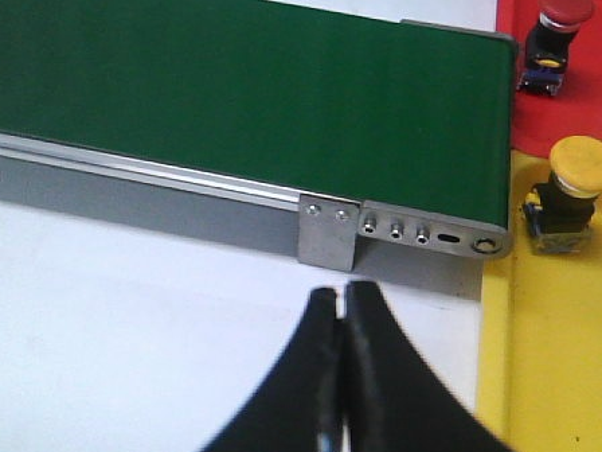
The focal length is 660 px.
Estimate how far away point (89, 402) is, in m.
0.342
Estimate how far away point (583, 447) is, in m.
0.339
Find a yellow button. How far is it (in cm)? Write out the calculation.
Position in the image: (587, 167)
Edge pixels: (570, 136), (600, 191)
Size in the image = √((600 - 570)² + (191 - 136)²) = 63 px
True size ≈ 3.6 cm
Depth = focal length · true size / size in the image = 660 · 3.6 / 63 = 37.7 cm
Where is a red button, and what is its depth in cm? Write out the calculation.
Position in the image: (566, 6)
Edge pixels: (539, 5), (593, 5)
Size in the image = 593 - 539 = 54 px
True size ≈ 3.6 cm
Depth = focal length · true size / size in the image = 660 · 3.6 / 54 = 44.0 cm
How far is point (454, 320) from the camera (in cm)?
38.3
